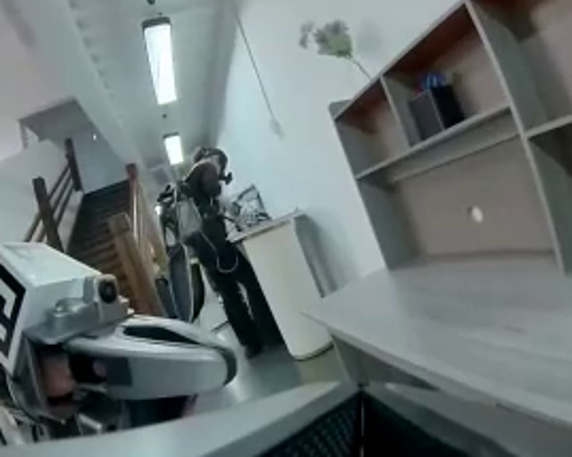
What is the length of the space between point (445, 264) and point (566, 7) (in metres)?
0.52

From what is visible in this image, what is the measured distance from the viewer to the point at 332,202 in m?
1.24

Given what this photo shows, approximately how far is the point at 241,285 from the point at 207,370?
4.349ft

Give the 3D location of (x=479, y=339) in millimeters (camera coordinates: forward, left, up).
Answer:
(308, -213, -128)

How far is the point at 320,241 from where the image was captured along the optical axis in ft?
5.00

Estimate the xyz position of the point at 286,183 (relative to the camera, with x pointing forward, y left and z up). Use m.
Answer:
(1.688, 0.003, 0.233)

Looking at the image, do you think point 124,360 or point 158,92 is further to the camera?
point 158,92

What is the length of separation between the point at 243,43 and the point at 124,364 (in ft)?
5.82

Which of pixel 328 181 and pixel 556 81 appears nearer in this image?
pixel 556 81

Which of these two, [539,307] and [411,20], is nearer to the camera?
[539,307]

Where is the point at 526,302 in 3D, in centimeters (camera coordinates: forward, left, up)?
(32.3, -29.5, -9.6)

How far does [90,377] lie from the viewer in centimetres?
14.6

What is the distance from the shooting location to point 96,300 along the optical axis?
177mm

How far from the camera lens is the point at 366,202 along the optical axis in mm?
792

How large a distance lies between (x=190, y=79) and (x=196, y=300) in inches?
76.15

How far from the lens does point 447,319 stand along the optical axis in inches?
15.35

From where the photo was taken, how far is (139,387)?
0.14 meters

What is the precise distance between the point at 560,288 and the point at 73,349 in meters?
0.48

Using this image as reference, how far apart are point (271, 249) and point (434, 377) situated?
993mm

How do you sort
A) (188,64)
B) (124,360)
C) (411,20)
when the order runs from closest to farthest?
1. (124,360)
2. (411,20)
3. (188,64)

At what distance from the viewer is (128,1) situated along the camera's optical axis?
1.48m

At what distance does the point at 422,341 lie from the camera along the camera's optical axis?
0.37 meters

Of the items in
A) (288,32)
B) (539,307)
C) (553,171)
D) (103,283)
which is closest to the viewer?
(103,283)
